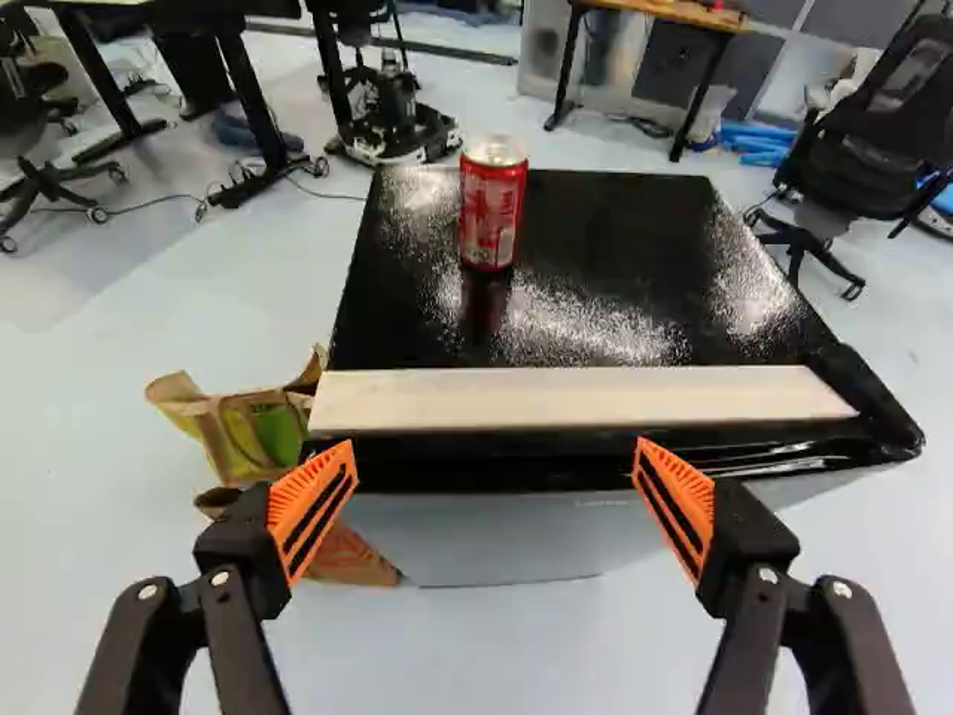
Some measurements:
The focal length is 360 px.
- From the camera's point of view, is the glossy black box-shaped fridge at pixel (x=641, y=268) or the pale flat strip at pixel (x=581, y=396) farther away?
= glossy black box-shaped fridge
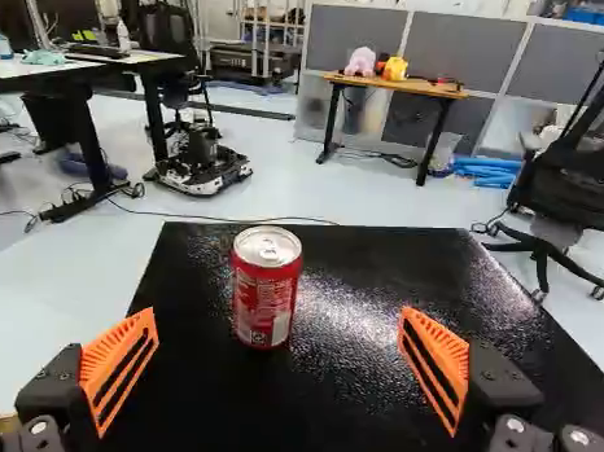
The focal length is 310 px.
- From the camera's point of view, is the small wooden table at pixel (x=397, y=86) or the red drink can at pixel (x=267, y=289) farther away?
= small wooden table
